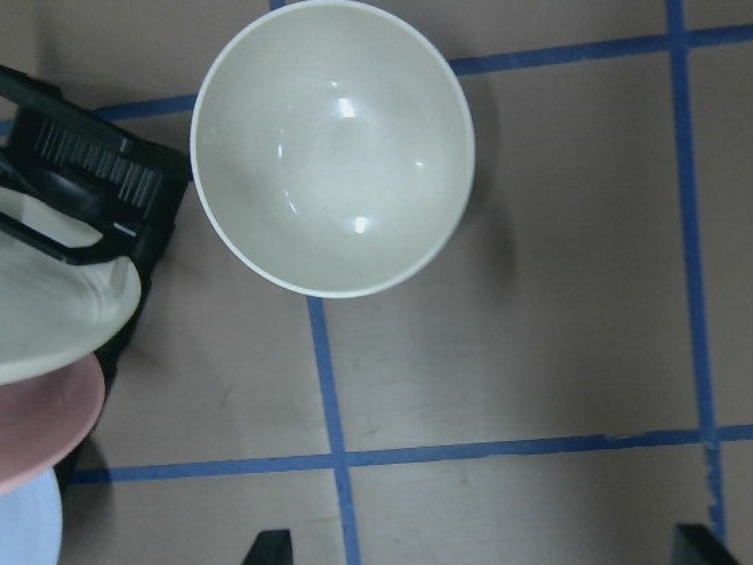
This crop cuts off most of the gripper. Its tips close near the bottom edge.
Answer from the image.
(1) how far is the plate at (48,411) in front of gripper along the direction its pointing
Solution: 18.1cm
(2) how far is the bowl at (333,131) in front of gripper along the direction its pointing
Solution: 24.6cm
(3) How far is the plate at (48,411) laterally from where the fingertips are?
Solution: 22.6cm to the left
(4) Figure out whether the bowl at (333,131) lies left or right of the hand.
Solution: Left
